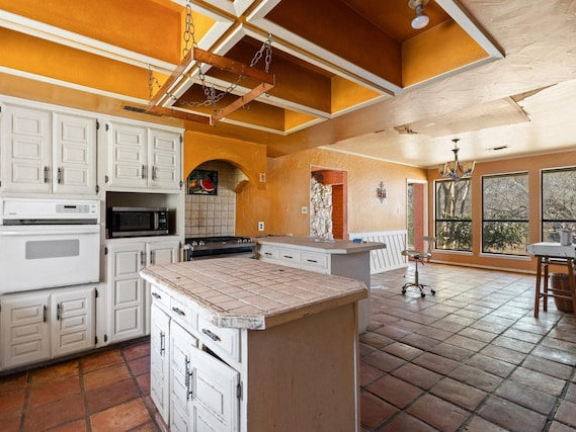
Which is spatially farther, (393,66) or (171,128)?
(171,128)

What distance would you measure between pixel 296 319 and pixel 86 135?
2.70 meters

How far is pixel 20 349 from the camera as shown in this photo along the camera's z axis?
248 cm

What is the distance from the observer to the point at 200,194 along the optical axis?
378 cm

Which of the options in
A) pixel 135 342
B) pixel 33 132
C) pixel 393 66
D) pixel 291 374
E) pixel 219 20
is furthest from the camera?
pixel 135 342

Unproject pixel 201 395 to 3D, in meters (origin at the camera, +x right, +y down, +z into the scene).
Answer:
(-0.37, 0.78, 1.29)

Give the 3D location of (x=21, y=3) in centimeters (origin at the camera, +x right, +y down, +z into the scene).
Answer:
(-130, -104, 150)

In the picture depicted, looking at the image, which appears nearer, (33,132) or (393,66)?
(393,66)

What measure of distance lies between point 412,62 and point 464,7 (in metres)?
0.76

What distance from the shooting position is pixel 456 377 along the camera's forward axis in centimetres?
220

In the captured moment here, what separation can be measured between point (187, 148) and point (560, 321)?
15.5ft

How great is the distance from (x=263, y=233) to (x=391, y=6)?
3.15 meters

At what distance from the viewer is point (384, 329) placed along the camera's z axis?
316cm

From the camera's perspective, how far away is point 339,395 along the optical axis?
4.42ft

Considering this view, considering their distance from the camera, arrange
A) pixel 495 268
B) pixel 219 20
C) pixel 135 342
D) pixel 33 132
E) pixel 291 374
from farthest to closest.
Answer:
pixel 495 268 → pixel 135 342 → pixel 33 132 → pixel 219 20 → pixel 291 374

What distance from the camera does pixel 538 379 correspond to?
2.16 metres

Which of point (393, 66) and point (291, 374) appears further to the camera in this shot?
point (393, 66)

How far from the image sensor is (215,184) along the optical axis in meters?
3.89

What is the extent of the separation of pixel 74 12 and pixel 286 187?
3.32 m

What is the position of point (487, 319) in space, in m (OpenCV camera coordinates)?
(2.36, 1.22, 3.40)

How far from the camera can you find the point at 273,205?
4495mm

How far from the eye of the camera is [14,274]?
8.05 ft

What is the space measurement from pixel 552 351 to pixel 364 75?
9.67 ft
